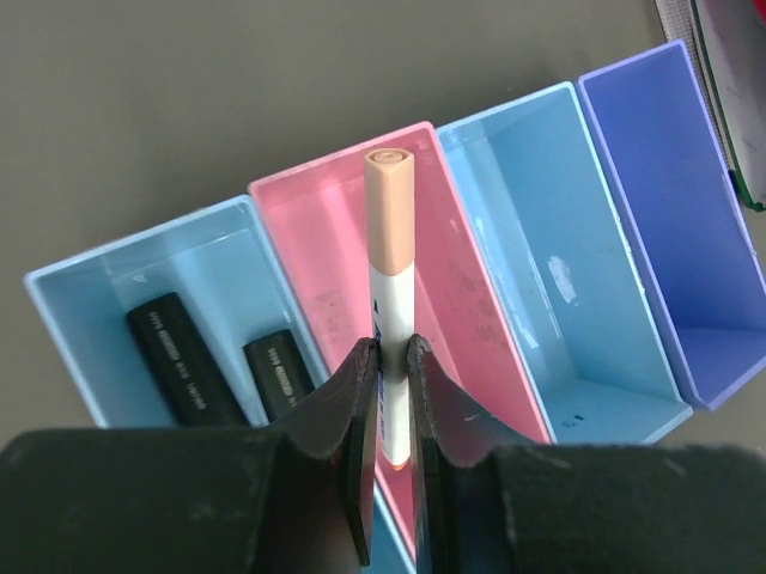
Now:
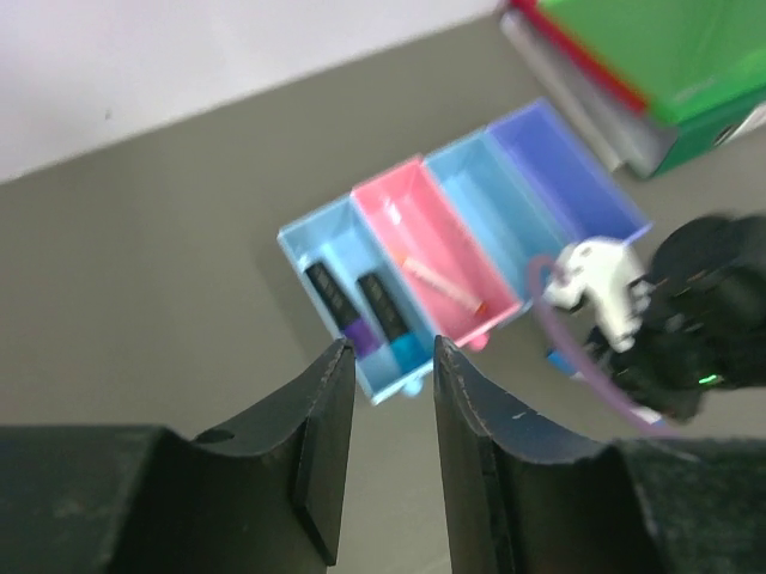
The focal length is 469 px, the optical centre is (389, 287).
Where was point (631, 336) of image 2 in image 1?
out of view
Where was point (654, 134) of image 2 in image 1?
out of view
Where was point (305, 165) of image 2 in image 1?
[158, 50]
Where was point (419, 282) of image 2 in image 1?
hidden
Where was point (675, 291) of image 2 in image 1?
out of view
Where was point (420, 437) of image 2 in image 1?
out of view
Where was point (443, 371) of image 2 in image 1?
on the gripper
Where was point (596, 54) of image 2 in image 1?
out of view
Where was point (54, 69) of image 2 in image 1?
out of view
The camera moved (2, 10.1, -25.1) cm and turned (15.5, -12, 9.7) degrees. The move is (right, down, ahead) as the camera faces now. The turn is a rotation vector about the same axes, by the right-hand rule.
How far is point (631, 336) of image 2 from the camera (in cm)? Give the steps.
In image 1: out of view, so can't triangulate
Estimated depth ~ 34.4 cm
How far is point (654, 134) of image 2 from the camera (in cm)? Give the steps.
In image 1: out of view, so can't triangulate
Estimated depth ~ 48.9 cm
